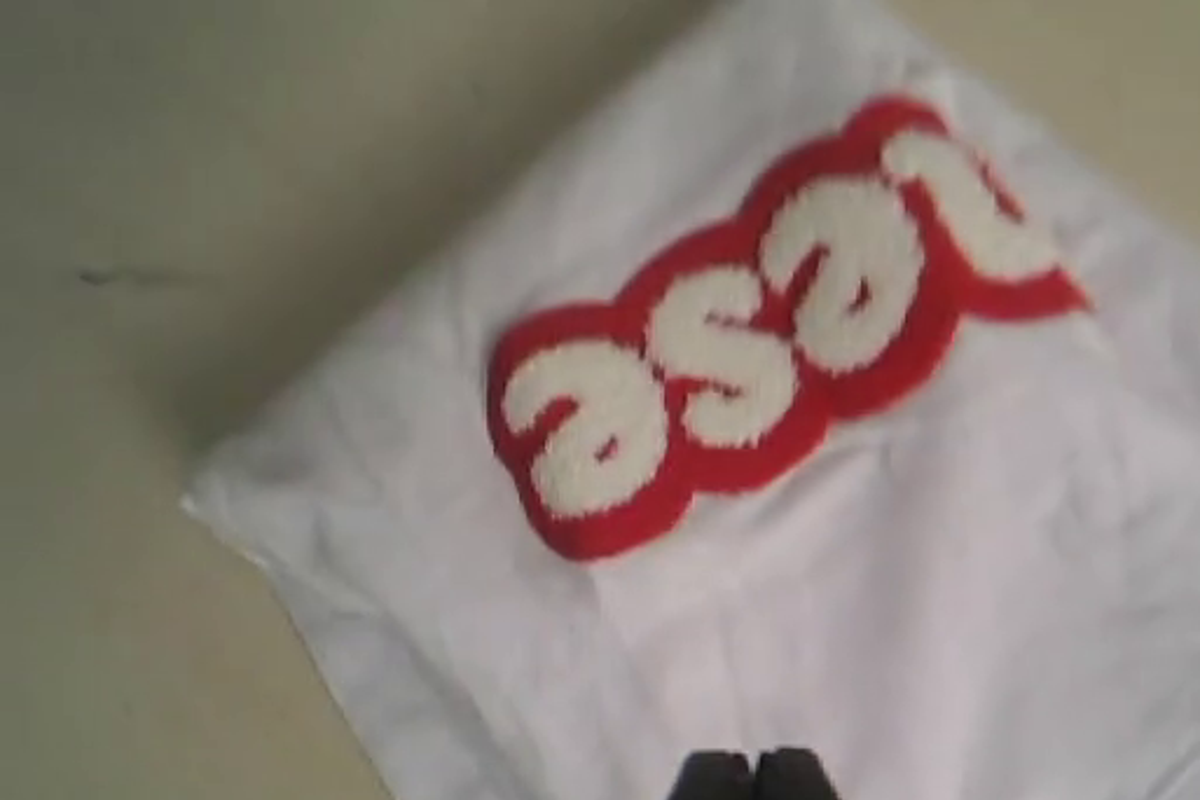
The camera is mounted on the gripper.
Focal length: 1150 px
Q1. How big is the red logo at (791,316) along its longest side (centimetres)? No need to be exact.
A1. 15 cm

